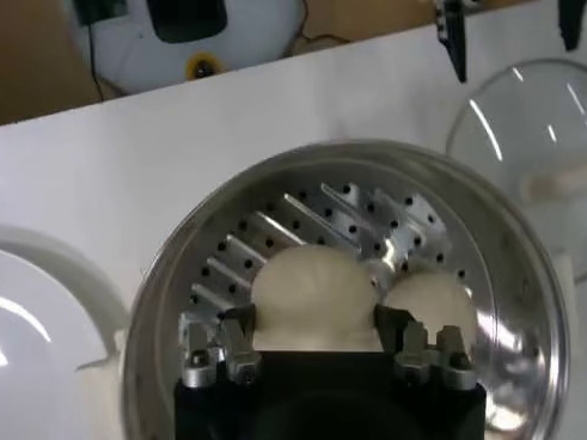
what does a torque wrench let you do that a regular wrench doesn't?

it lets you tighten a bolt to a specific set torque so it isn't too loose or too tight.

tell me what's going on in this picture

a gripper is positioned over a shiny perforated metal pan with two pale, bun-like things in it, on a white table with a white dish and a clear glass lid or dish nearby.

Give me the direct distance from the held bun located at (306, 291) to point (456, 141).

34.7 centimeters

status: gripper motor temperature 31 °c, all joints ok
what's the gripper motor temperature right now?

31 °c

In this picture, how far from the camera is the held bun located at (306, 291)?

22.5 centimeters

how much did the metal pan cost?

the photo doesn't show a price, so i can't tell.

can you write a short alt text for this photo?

a robot gripper reaches into a round metal pan with holes in it that holds two pale, rounded items.

